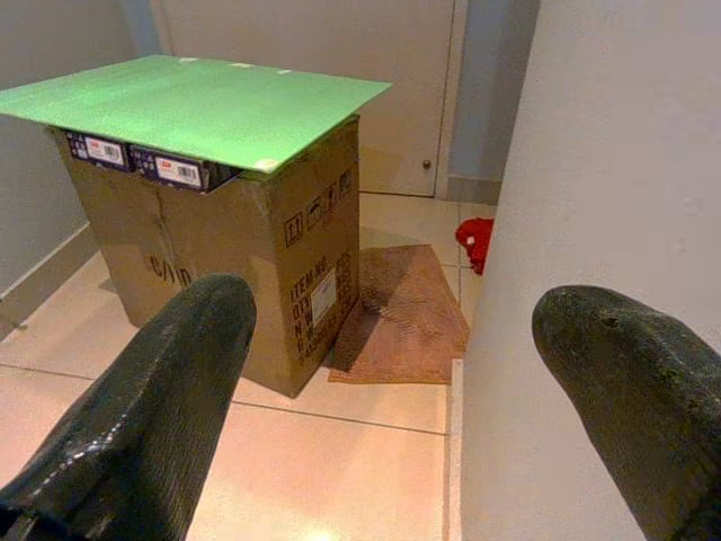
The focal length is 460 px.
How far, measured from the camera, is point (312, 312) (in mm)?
903

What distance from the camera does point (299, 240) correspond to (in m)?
0.770

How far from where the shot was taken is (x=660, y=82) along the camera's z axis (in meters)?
0.230

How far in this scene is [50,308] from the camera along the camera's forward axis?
3.855 ft

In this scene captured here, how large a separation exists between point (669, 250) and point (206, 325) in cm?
20.9

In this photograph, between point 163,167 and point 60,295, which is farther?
point 60,295

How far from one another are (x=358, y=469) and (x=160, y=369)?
2.776 feet

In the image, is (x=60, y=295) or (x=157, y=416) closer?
(x=157, y=416)

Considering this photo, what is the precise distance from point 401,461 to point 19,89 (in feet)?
3.166

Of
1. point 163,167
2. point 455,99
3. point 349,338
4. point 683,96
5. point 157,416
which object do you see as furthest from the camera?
point 455,99

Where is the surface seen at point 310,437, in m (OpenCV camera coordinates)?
(-0.095, 0.328, 0.879)

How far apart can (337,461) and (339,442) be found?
0.037 meters

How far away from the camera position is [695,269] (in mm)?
184

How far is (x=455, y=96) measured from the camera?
4.401 feet

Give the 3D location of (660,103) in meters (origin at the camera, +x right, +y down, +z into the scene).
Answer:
(0.151, -0.082, 0.228)

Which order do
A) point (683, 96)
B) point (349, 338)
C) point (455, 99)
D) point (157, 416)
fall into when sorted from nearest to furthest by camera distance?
1. point (157, 416)
2. point (683, 96)
3. point (349, 338)
4. point (455, 99)

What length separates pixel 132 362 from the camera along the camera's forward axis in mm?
66

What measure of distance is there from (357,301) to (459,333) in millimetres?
259

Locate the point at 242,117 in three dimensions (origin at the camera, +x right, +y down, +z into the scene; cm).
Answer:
(-18.0, -23.0, 70.3)

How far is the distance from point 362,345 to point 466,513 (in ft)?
1.415

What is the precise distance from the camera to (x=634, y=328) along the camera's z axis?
0.244 ft

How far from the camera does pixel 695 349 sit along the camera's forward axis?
69 millimetres

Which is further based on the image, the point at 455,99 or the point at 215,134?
the point at 455,99
